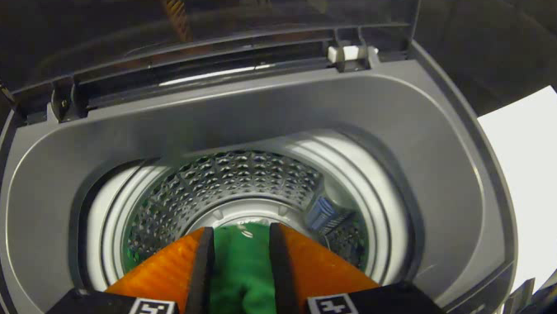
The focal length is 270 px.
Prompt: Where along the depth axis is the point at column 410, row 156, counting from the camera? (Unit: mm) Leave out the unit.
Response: 219

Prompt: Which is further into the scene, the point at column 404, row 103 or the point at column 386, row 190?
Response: point at column 386, row 190

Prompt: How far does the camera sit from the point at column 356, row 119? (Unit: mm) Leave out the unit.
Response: 241

